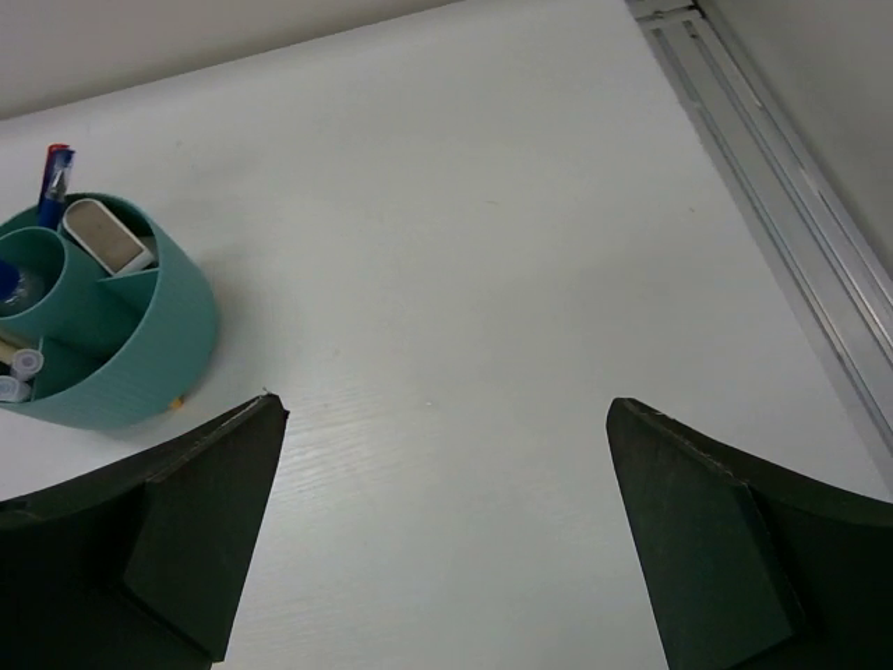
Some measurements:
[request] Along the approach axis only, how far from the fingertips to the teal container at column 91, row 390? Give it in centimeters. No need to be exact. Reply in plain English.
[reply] The approach-axis offset between the TCP and the teal container at column 91, row 390 is 10 centimeters.
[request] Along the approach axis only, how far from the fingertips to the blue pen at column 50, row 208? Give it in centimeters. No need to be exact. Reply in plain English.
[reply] The approach-axis offset between the TCP and the blue pen at column 50, row 208 is 20 centimeters.
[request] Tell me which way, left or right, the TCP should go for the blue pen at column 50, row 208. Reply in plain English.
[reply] Compared with the jaws, the blue pen at column 50, row 208 is off to the left.
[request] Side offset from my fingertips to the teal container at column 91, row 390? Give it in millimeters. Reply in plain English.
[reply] Compared with the fingertips, the teal container at column 91, row 390 sits off to the side by 202 millimeters left.
